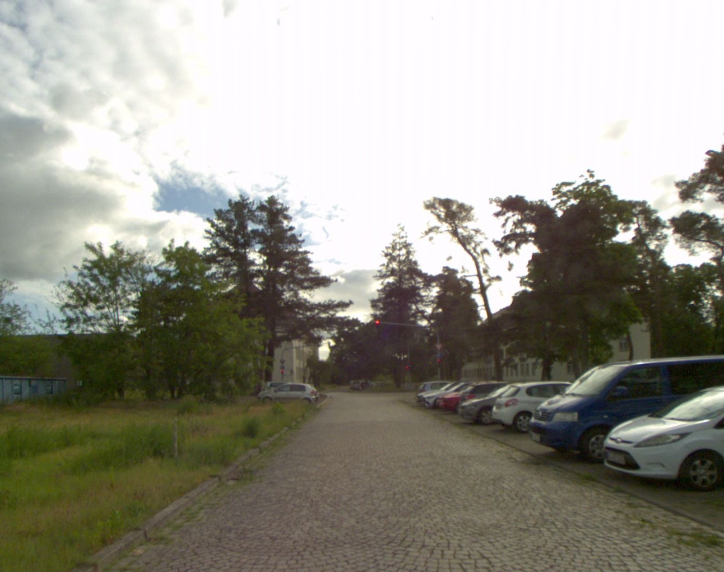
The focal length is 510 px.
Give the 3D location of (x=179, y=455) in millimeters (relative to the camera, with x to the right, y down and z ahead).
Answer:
(-3609, 3303, 9502)

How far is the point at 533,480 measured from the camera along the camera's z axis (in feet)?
27.9

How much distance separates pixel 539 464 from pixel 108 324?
3062 cm

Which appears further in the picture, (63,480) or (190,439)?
(190,439)

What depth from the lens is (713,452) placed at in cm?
689

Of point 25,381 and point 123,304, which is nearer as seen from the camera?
point 25,381

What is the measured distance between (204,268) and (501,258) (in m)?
19.2

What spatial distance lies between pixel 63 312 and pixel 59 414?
9.08 m

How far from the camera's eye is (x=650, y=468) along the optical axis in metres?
7.03

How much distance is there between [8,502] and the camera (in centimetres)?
614

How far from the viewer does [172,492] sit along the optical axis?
23.1ft

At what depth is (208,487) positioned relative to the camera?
25.1 feet

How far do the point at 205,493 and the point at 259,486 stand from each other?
4.22ft

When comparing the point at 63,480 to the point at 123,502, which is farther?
the point at 63,480

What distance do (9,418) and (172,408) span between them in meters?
7.61

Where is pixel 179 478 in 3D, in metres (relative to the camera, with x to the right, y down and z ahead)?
(-3.00, 3.13, 7.83)

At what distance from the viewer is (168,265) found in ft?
104

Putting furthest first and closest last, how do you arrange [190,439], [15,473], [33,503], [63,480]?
1. [190,439]
2. [15,473]
3. [63,480]
4. [33,503]

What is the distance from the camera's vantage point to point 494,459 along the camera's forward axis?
34.8 ft

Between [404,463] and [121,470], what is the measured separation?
528 centimetres

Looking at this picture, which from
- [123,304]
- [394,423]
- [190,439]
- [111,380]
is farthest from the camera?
[123,304]

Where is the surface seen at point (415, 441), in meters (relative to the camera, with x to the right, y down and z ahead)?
(1.45, 4.22, 13.41)

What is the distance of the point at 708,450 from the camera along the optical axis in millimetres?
6946
